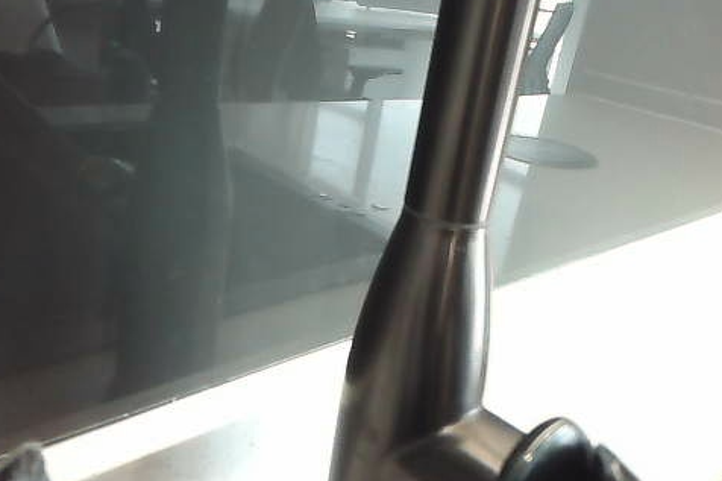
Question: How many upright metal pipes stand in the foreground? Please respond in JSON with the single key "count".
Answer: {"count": 1}

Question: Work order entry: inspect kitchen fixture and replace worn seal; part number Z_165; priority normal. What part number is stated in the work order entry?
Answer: Z_165

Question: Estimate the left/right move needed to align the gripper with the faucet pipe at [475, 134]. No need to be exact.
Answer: 3 cm right or so.

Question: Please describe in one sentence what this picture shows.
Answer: The picture shows a close view of a shiny metal faucet-like fixture standing on a bright surface in front of a dark, reflective panel.

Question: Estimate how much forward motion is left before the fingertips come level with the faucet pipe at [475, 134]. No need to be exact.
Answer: 9 cm more.

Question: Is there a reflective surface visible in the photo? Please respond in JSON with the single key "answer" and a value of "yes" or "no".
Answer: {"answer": "yes"}

